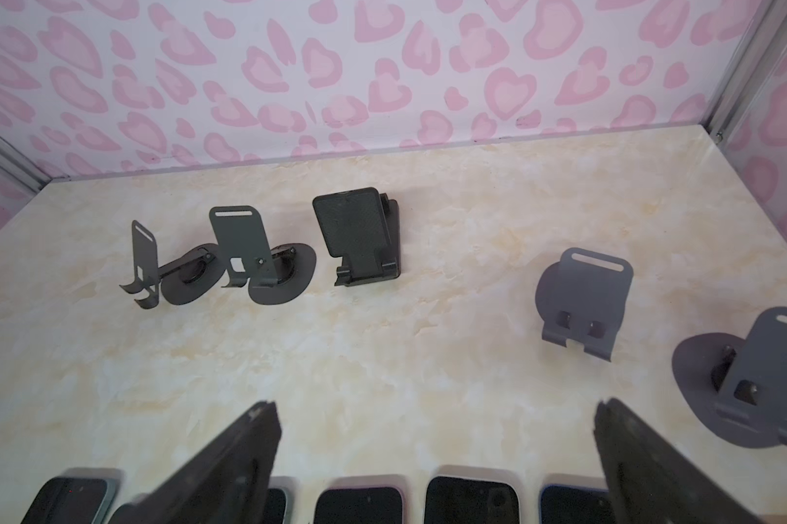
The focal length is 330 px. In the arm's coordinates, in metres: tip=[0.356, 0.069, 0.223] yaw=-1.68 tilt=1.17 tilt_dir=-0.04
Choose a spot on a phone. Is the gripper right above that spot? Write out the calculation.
Phone: pixel (460, 500)
Spot straight below the gripper: (473, 486)
Error right in the picture ~ -0.010 m
Error up in the picture ~ -0.008 m
Picture right, in the arm's axes = (cos(yaw), sin(yaw)) = (cos(-1.68), sin(-1.68)) = (-0.109, -0.994)
Picture up, in the arm's axes = (-sin(yaw), cos(yaw)) = (0.994, -0.109)
Move = error right * picture right + error up * picture up = -0.010 * (-0.109, -0.994) + (-0.008) * (0.994, -0.109) = (-0.007, 0.011) m
New position = tip + move = (0.356, 0.069) + (-0.007, 0.011) = (0.349, 0.080) m
Distance to move = sqrt((-0.007)**2 + 0.011**2) = 0.013 m
Lined up (within 0.02 m)? 0.013 < 0.02, so yes
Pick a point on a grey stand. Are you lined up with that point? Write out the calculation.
Grey stand: pixel (581, 293)
Spot straight below the gripper: (473, 486)
Error right in the picture ~ 0.108 m
Error up in the picture ~ 0.125 m
Picture right, in the arm's axes = (cos(yaw), sin(yaw)) = (cos(-1.68), sin(-1.68)) = (-0.109, -0.994)
Picture up, in the arm's axes = (-sin(yaw), cos(yaw)) = (0.994, -0.109)
Move = error right * picture right + error up * picture up = 0.108 * (-0.109, -0.994) + 0.125 * (0.994, -0.109) = (0.112, -0.121) m
New position = tip + move = (0.356, 0.069) + (0.112, -0.121) = (0.468, -0.052) m
Distance to move = sqrt(0.112**2 + (-0.121)**2) = 0.165 m
Lined up (within 0.02 m)? 0.165 >= 0.02, so no
